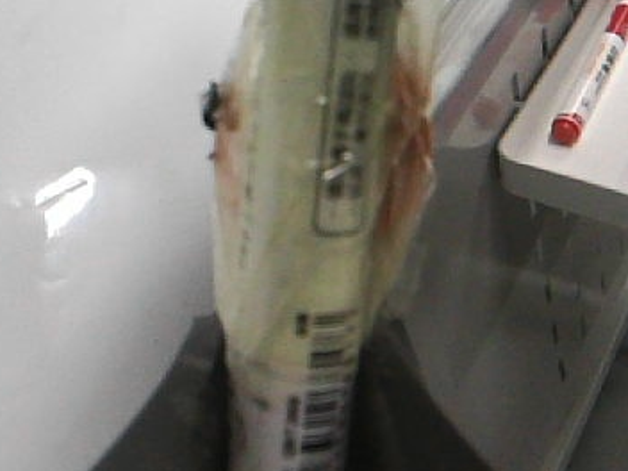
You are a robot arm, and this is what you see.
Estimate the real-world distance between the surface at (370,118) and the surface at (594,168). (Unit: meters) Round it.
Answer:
The surface at (370,118) and the surface at (594,168) are 0.40m apart.
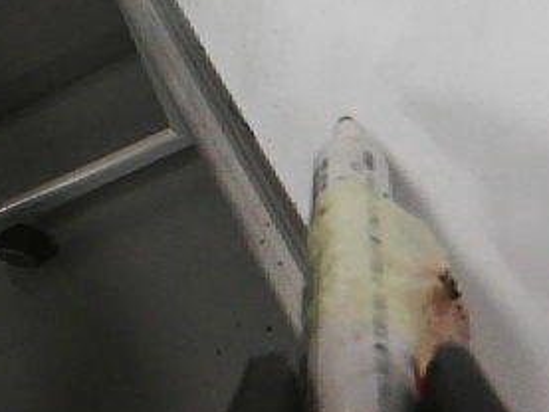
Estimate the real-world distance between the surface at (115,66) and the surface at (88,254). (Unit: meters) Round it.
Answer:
The surface at (115,66) and the surface at (88,254) are 0.27m apart.
